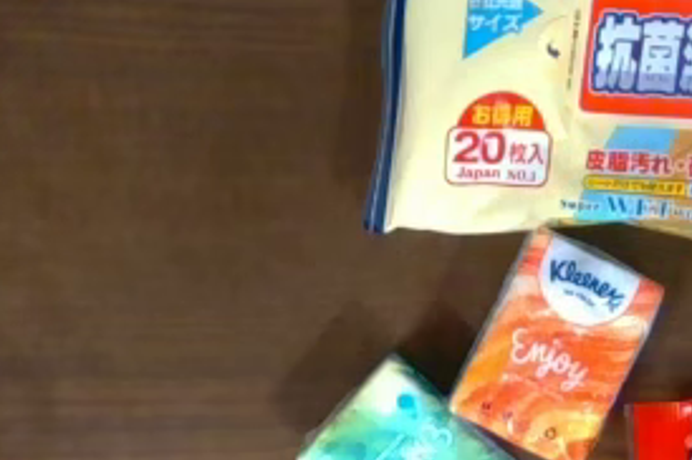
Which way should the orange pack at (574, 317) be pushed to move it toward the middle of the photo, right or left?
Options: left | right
left
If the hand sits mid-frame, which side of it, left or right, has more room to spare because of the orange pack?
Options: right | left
left
